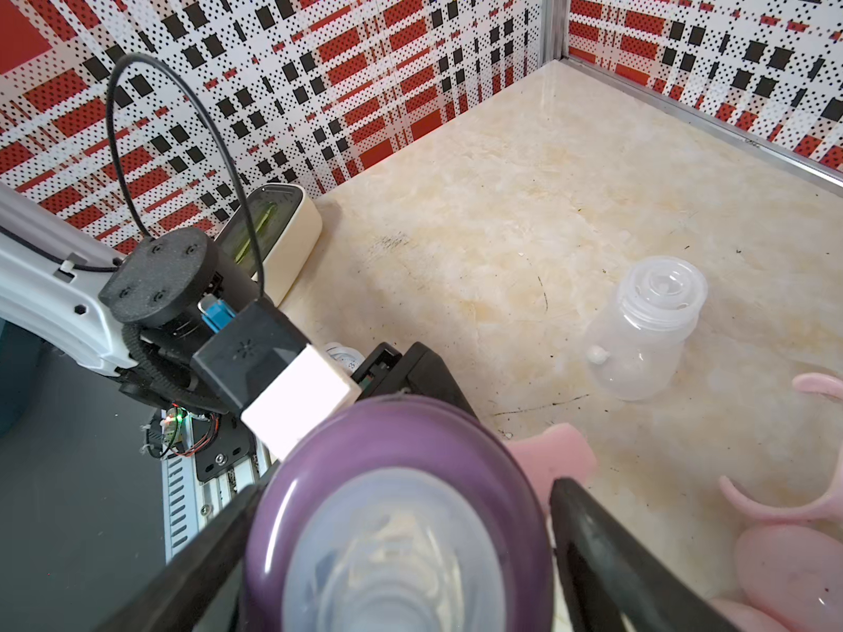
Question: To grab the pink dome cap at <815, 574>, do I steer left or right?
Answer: right

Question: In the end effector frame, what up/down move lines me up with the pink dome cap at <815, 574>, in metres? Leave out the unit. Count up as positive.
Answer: -0.160

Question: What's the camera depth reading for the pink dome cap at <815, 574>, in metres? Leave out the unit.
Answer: 0.231

